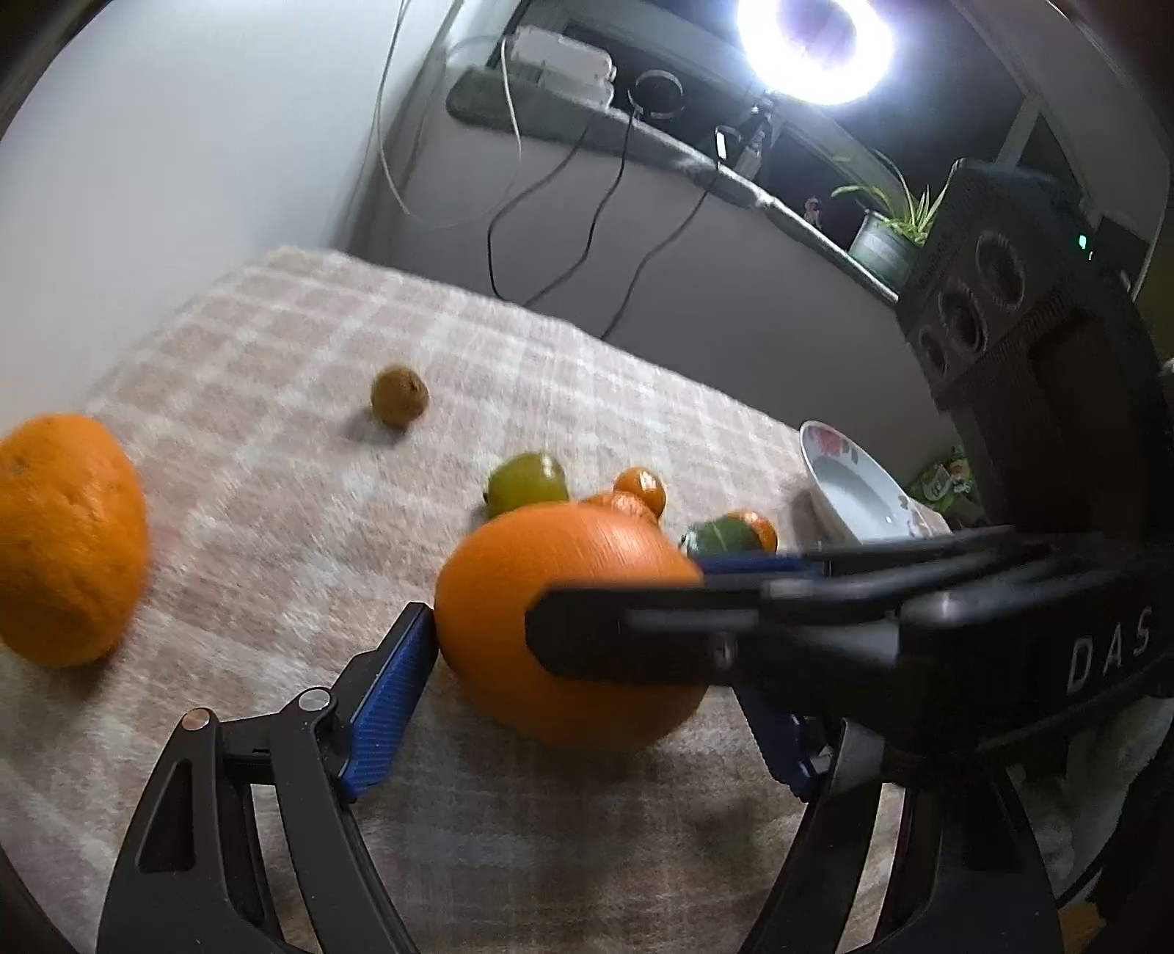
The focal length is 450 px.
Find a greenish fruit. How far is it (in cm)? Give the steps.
Location: (527, 478)
Endpoints: (486, 490), (563, 473)
Size in the image = √((563 - 486)² + (490 - 473)²) = 79 px
Real size ≈ 3.1 cm
Depth = focal length × real size / size in the image = 450 × 3.1 / 79 = 17.7 cm
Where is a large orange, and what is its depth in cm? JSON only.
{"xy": [532, 548], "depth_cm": 10.1}
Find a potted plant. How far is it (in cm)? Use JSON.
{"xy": [890, 236], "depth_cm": 54.5}
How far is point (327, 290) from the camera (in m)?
0.24
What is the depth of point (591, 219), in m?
0.49
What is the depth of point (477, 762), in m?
0.11
